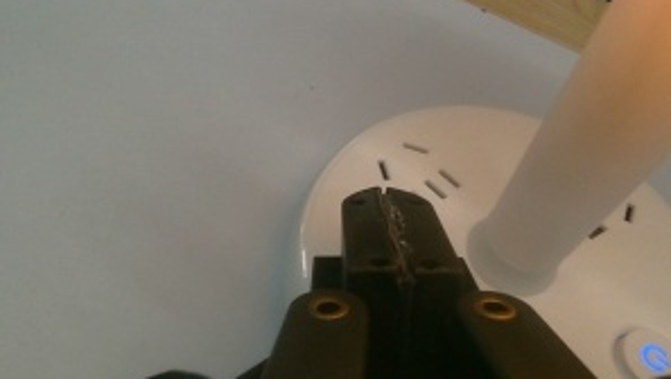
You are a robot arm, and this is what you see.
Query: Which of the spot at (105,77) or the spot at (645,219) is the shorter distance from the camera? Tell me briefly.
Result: The spot at (645,219) is closest.
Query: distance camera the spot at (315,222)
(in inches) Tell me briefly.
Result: The camera is 5.2 in from the spot at (315,222).
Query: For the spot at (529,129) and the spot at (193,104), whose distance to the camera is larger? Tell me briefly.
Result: Looks like the spot at (193,104).
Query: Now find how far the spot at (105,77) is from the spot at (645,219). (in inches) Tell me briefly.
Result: About 7.8 in apart.
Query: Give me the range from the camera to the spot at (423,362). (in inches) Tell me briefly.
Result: Roughly 2.8 in from the viewpoint.
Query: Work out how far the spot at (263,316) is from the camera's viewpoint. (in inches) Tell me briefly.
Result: Depth: 5.7 in.
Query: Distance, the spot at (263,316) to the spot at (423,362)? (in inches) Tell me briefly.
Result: Somewhere around 3.3 in.
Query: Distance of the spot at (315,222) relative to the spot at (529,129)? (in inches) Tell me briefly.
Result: Straight line: 3.1 in.
